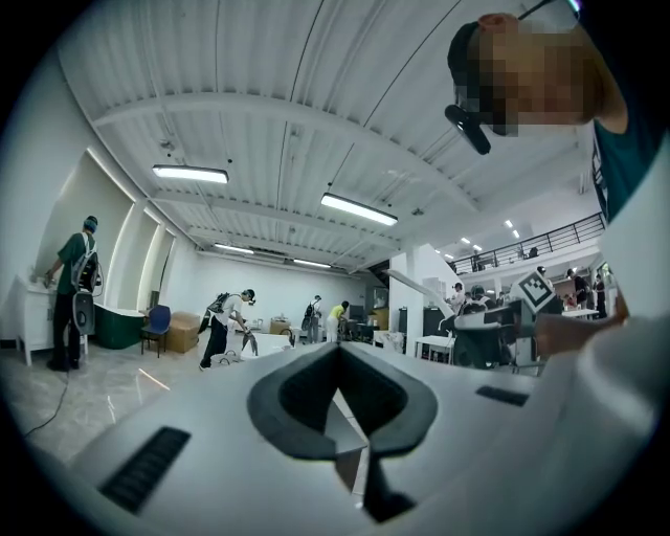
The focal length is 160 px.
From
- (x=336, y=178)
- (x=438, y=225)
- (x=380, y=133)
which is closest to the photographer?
(x=380, y=133)

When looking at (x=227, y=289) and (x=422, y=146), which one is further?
(x=227, y=289)

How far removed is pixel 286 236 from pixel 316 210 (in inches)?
57.48

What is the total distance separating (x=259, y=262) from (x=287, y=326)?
2.05m

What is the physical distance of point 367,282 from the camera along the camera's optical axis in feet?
17.83

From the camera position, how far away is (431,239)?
293.2 cm

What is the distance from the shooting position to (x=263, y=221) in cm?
322.4

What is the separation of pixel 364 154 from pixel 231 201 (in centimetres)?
238.0

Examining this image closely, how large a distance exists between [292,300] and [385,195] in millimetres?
3749

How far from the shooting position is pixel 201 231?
138.15 inches

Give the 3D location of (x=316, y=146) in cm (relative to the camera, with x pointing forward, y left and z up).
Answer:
(148.8, 20.1, 134.0)

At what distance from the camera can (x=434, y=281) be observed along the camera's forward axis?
146.34 inches

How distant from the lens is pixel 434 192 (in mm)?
1952

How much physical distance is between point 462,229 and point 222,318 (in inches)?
181.67

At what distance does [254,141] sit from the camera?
139.0 centimetres

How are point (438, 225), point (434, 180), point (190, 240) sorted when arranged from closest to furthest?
1. point (434, 180)
2. point (438, 225)
3. point (190, 240)

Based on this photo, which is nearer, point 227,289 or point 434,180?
point 434,180

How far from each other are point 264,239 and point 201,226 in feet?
5.93

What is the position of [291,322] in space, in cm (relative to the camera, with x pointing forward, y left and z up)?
(447.3, 128.9, -165.7)

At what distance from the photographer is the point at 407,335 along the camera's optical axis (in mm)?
2887

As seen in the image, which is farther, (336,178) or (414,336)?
(414,336)

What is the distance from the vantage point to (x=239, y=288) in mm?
4169

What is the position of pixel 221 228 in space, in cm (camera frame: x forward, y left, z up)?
(340.5, 283.4, 96.8)
